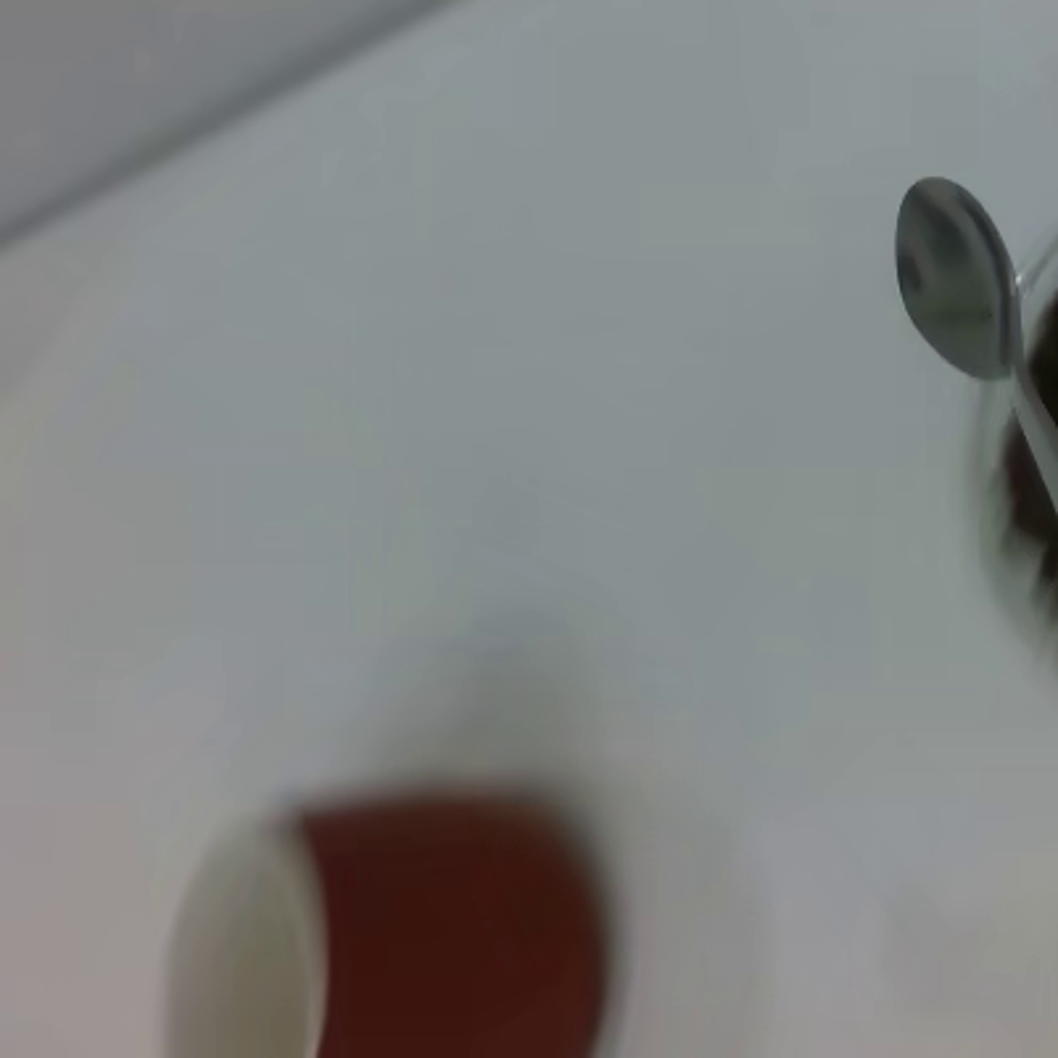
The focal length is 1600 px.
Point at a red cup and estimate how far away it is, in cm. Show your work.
Location: (404, 927)
Edges: (178, 926), (602, 926)
Span in pixels = 602 - 178 = 424 px
True span ≈ 10.8 cm
Depth = focal length * true span / span in pixels = 1600 * 10.8 / 424 = 40.8 cm
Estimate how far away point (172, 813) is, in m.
0.597
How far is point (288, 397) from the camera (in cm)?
58.5
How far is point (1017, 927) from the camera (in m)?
0.332
